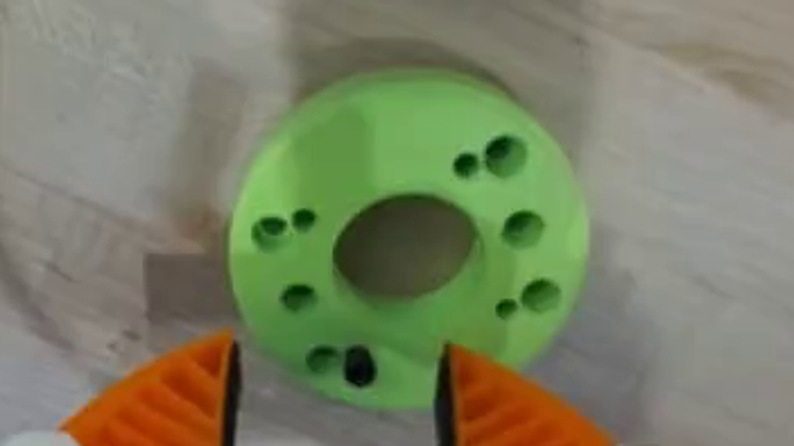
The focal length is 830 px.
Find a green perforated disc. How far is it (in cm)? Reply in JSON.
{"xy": [412, 132], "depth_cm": 18.9}
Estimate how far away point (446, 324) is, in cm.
21.3
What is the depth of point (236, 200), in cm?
21.9
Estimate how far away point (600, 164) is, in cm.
21.3
